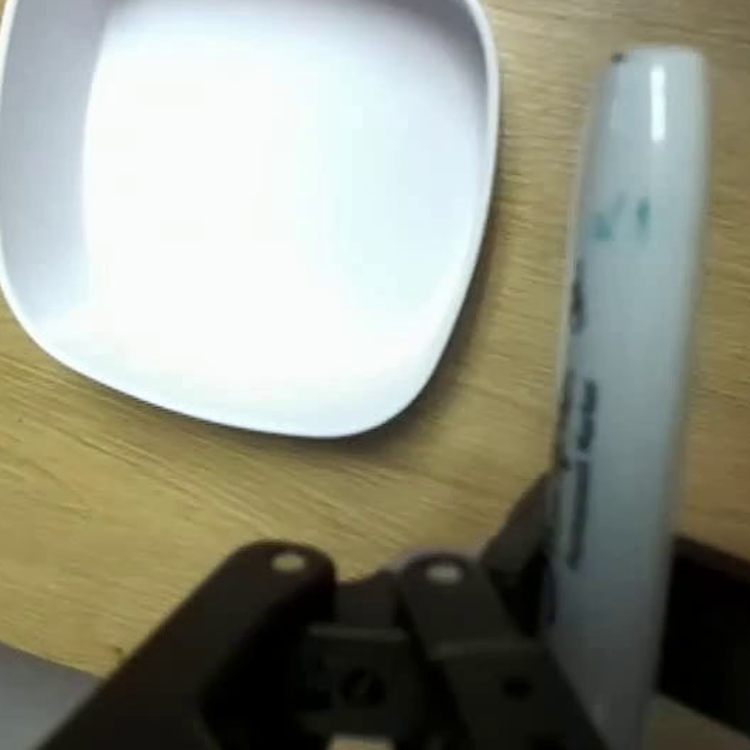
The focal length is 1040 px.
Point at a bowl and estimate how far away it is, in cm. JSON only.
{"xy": [243, 89], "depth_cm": 39.8}
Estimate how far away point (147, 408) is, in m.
0.45
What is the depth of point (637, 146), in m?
0.13
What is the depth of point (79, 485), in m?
0.47
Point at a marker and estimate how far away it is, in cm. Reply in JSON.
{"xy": [644, 160], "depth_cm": 12.5}
